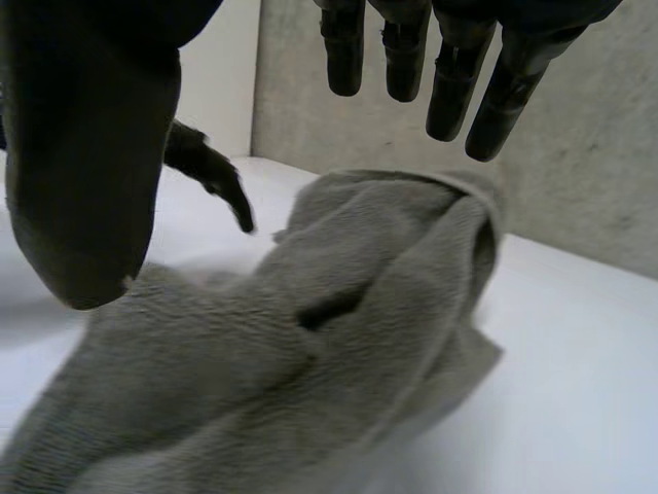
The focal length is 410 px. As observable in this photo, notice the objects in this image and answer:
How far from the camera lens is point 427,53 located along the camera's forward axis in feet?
2.364

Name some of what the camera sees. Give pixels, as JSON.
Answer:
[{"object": "towel", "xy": [339, 340]}]

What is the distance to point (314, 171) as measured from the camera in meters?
0.930

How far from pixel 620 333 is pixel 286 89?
2.542 ft

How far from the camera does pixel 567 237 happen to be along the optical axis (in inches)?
26.24

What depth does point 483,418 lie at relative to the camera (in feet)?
0.994

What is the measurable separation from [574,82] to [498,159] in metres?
0.154

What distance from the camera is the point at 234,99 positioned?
920 mm

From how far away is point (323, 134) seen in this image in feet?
2.922

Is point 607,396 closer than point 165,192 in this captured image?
Yes

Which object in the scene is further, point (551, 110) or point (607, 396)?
point (551, 110)

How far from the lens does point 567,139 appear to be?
0.633 metres

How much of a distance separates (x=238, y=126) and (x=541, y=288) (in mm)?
729

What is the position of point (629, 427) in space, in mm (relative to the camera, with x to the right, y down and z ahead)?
(238, 144, 313)

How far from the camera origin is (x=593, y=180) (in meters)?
0.627

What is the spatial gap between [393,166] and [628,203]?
0.396 meters

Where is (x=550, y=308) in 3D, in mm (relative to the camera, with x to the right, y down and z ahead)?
(264, 76, 473)

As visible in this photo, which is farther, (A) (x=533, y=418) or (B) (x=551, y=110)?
(B) (x=551, y=110)
